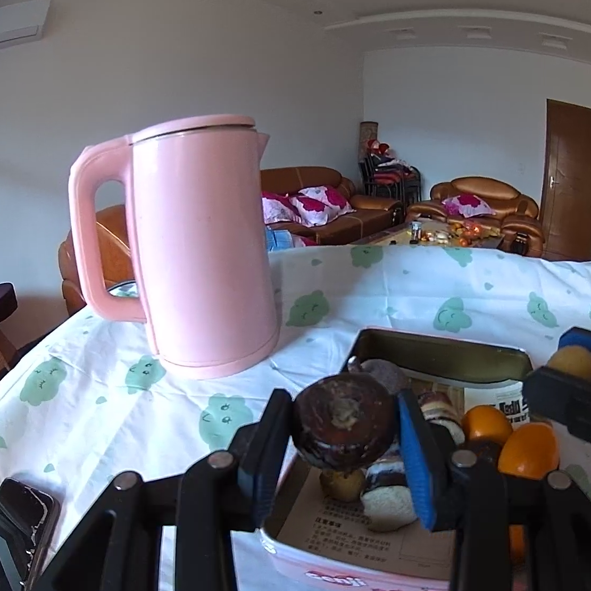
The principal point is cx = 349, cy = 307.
Tell me the x, y and z of the pink electric kettle as seen from the camera, in centimetres, with x right, y up, z backward. -> (-11.6, 10.7, -21.4)
